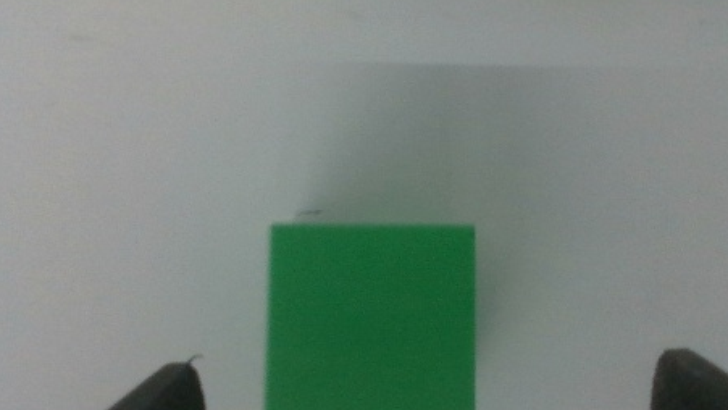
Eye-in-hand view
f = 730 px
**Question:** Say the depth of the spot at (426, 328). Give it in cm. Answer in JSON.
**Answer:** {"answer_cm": 17.3}

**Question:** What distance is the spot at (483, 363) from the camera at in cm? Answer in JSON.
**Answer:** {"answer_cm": 22.4}

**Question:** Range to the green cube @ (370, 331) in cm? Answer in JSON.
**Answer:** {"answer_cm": 17.1}

